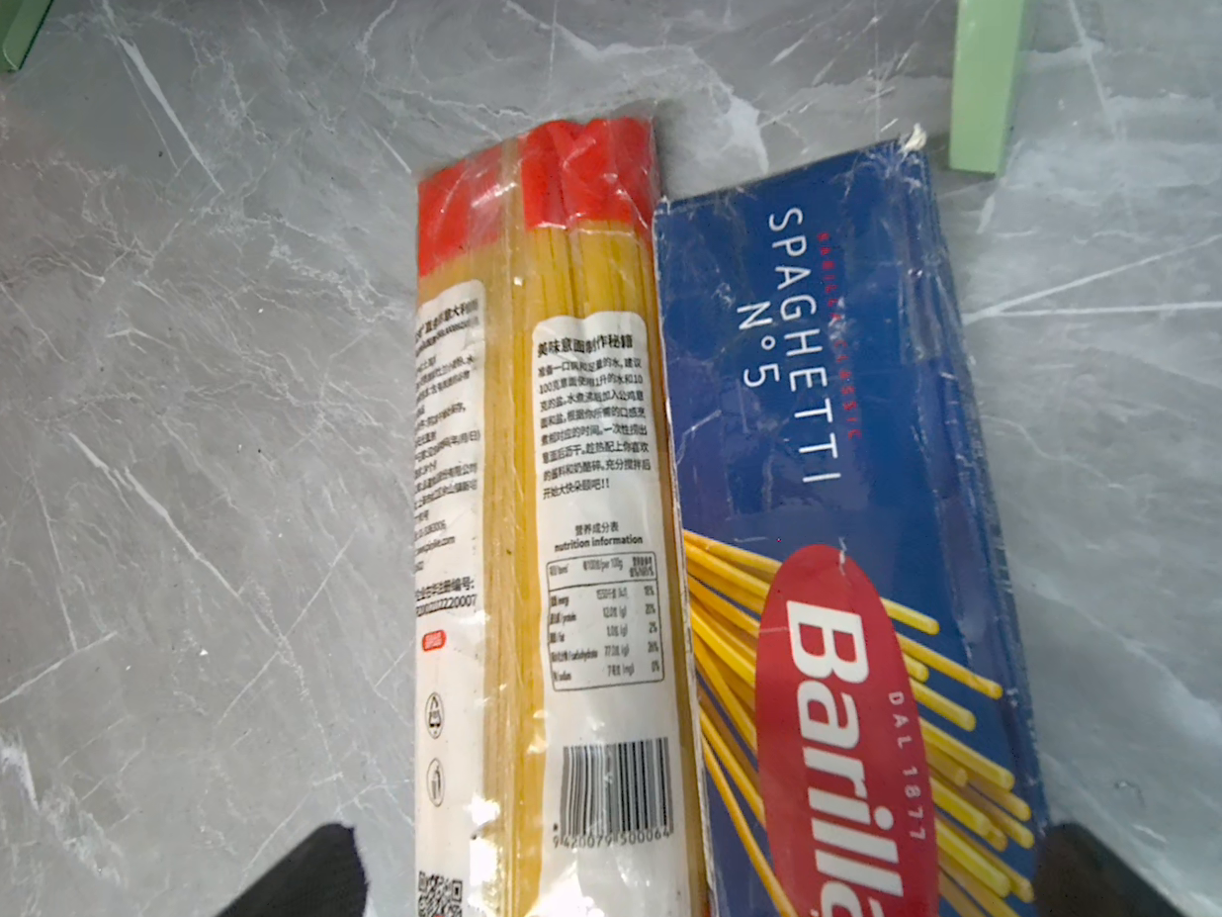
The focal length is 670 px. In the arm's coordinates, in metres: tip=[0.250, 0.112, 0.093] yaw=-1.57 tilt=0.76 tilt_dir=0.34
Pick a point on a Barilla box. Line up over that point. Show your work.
Barilla box: pixel (864, 721)
Going straight down, the gripper lands at: (763, 797)
Offset right in the picture: about 0.021 m
Offset up in the picture: about 0.015 m
Picture right, in the arm's axes = (cos(yaw), sin(yaw)) = (cos(-1.57), sin(-1.57)) = (0.001, -1.000)
Picture up, in the arm's axes = (-sin(yaw), cos(yaw)) = (1.000, 0.001)
Move = offset right * picture right + offset up * picture up = 0.021 * (0.001, -1.000) + 0.015 * (1.000, 0.001) = (0.015, -0.021) m
New position = tip + move = (0.250, 0.112) + (0.015, -0.021) = (0.265, 0.091) m
Distance to move = sqrt(0.015^2 + (-0.021)^2) = 0.026 m
Lined up before the move (within 0.02 m)? 0.026 >= 0.02, so no
